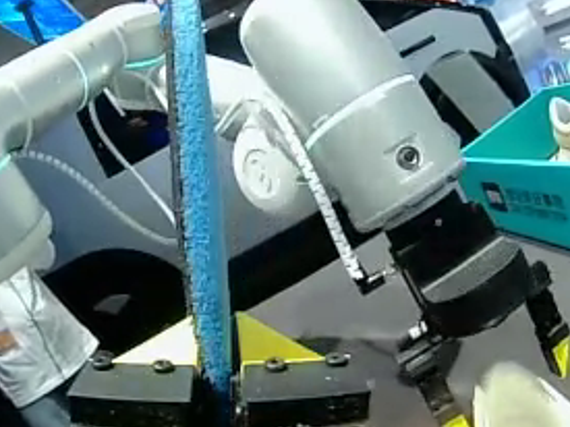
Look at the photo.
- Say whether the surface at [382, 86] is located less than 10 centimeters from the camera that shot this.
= no
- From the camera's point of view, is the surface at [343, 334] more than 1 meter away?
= no
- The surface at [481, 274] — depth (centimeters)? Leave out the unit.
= 24.6
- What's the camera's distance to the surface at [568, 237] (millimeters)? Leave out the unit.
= 528
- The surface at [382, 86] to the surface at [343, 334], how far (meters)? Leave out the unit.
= 0.531
